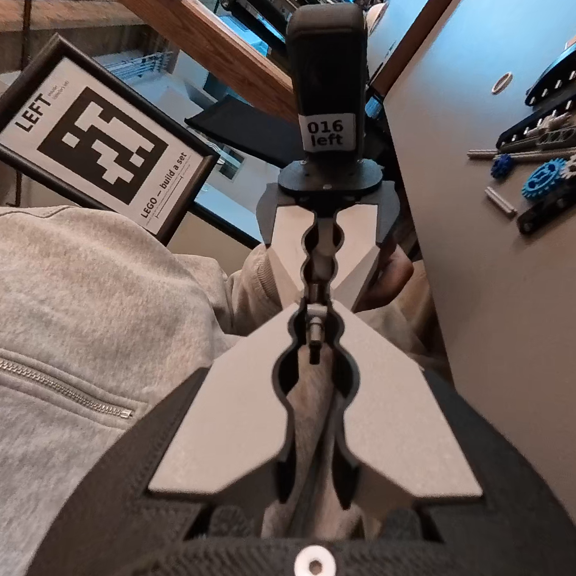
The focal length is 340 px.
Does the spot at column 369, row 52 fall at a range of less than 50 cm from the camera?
no

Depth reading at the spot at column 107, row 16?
423.1 cm

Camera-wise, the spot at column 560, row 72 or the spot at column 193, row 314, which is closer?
the spot at column 560, row 72

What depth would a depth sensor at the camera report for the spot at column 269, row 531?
18.2 cm

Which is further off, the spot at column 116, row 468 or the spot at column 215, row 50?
the spot at column 215, row 50

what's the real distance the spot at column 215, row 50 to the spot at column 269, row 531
204.2 cm

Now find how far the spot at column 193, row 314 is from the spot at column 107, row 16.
513.8 cm

